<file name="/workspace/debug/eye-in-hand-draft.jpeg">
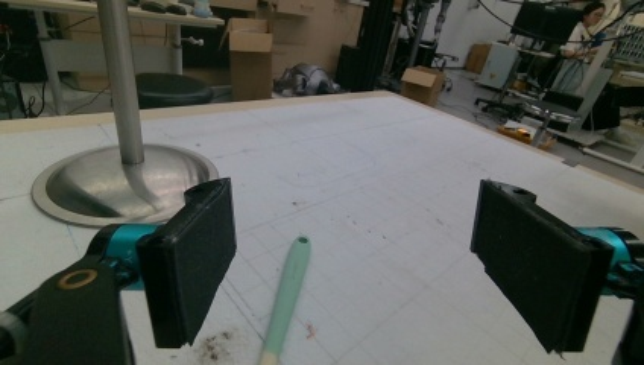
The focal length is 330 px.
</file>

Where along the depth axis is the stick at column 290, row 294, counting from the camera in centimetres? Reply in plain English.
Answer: The estimated depth of the stick at column 290, row 294 from the camera is 22.3 centimetres.
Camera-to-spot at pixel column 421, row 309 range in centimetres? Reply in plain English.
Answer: The scene depth at the spot at pixel column 421, row 309 is 23.1 centimetres.
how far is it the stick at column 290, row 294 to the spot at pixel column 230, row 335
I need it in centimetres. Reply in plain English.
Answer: The estimated distance from the spot at pixel column 230, row 335 to the stick at column 290, row 294 is 4.7 centimetres.
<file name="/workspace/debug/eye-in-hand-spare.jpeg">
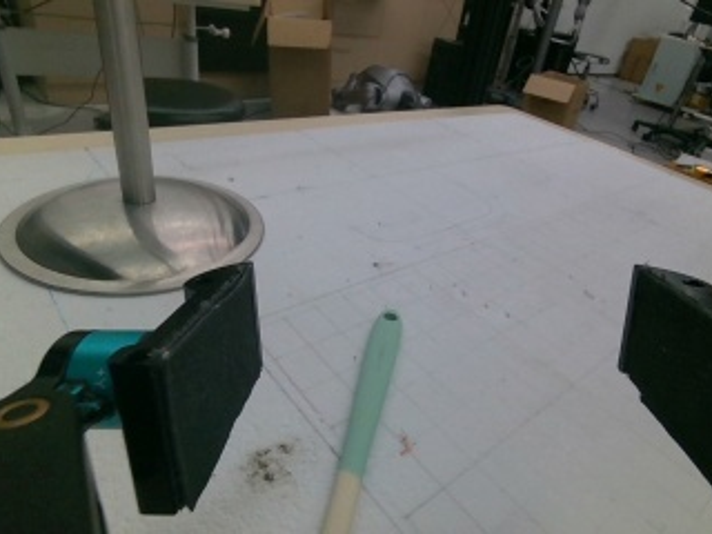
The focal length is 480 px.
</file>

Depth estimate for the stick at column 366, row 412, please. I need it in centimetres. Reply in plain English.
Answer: The distance from the camera to the stick at column 366, row 412 is 21.4 centimetres.
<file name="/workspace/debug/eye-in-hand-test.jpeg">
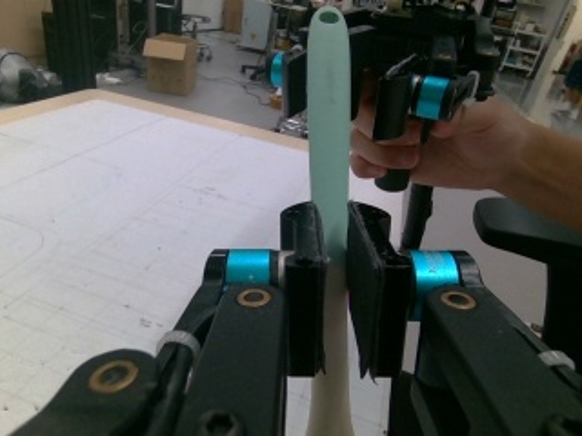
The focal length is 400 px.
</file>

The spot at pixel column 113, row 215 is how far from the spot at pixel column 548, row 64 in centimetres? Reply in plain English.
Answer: The distance from the spot at pixel column 548, row 64 to the spot at pixel column 113, row 215 is 472.0 centimetres.
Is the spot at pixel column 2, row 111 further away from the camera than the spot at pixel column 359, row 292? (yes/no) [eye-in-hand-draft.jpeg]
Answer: Yes.
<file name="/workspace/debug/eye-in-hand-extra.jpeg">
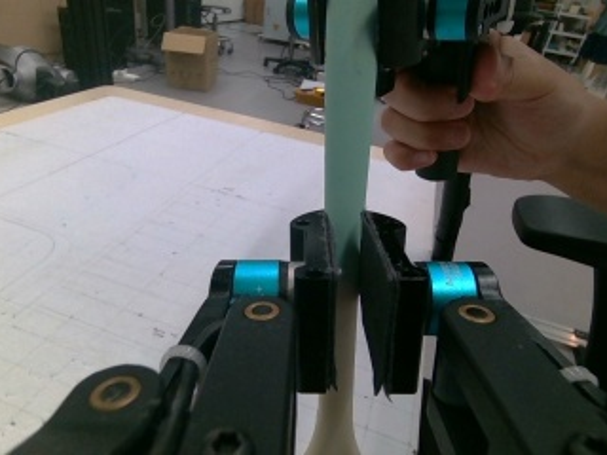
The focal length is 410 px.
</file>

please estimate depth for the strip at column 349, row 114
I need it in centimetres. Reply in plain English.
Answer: Seen from the camera, the strip at column 349, row 114 lies at a depth of 9.1 centimetres.
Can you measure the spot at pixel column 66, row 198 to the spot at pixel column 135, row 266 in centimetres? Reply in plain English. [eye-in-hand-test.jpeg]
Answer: The spot at pixel column 66, row 198 and the spot at pixel column 135, row 266 are 12.6 centimetres apart.
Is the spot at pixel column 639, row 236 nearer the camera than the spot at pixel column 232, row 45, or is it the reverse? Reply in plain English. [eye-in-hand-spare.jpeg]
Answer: Checking the spot at pixel column 639, row 236 against the spot at pixel column 232, row 45, the one with less depth is the spot at pixel column 639, row 236.
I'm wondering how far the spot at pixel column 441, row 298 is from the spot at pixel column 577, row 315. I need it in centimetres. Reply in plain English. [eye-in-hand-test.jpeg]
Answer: Between the spot at pixel column 577, row 315 and the spot at pixel column 441, row 298, the distance is 38.4 centimetres.
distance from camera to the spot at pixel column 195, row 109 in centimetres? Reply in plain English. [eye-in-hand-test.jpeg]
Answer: The spot at pixel column 195, row 109 lies at roughly 270.4 centimetres from the camera.
